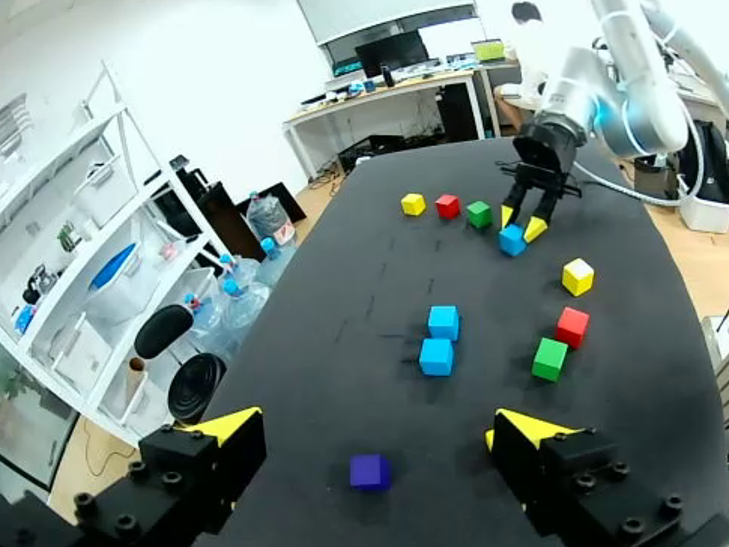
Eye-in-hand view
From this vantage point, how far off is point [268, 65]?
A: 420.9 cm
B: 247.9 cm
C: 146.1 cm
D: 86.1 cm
B
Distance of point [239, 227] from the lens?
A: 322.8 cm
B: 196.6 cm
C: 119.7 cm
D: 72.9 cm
B
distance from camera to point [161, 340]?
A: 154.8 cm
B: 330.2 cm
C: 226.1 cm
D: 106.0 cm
D
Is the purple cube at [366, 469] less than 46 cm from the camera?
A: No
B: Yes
B
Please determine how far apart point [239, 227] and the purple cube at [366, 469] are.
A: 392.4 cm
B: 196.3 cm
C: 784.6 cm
B
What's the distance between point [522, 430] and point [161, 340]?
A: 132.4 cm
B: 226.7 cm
A
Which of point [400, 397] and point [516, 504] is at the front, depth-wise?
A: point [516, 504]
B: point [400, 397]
A
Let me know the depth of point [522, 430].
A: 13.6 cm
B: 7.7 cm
B
